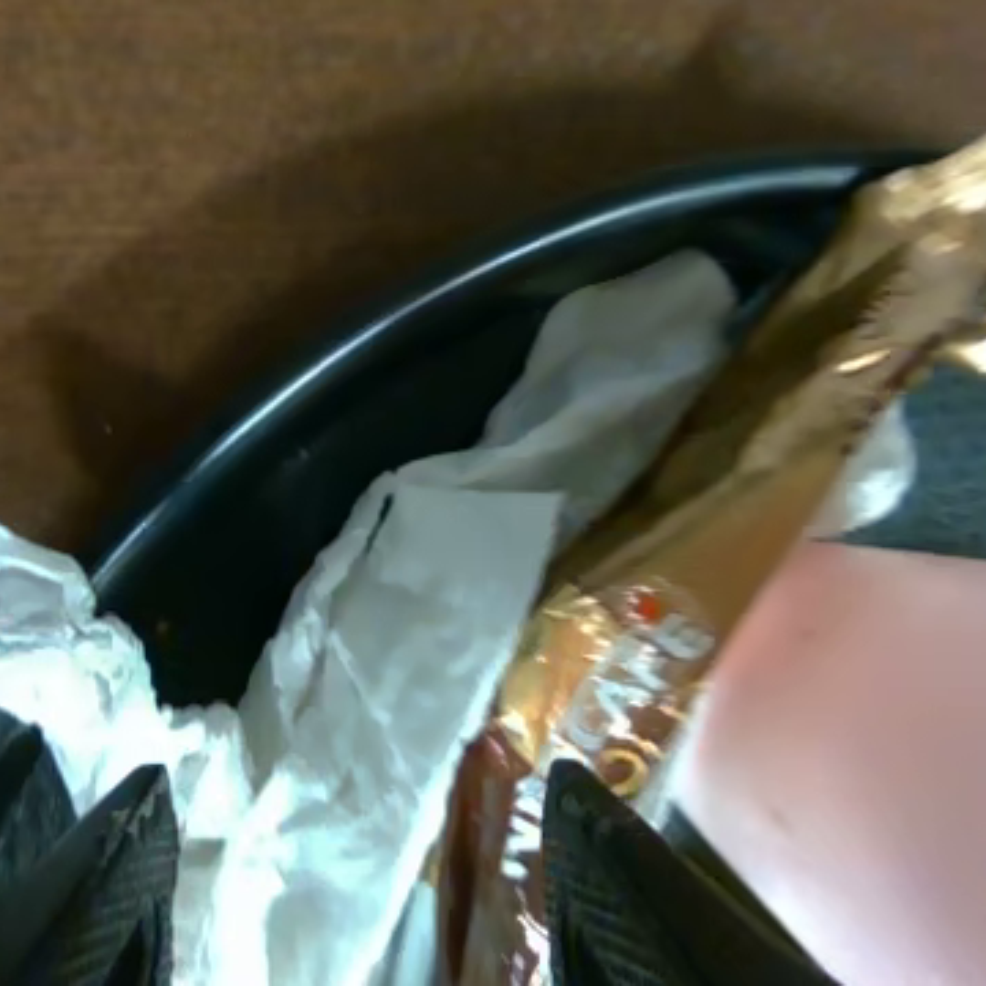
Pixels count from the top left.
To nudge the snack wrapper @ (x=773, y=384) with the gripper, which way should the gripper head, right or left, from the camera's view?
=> right
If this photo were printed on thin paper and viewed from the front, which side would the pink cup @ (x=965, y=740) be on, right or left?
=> right
